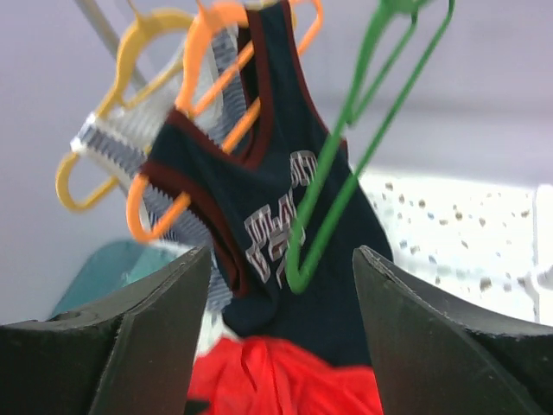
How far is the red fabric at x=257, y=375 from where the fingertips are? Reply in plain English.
The gap is 433 mm.
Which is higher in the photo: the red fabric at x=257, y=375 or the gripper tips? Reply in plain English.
The gripper tips are higher in the photo.
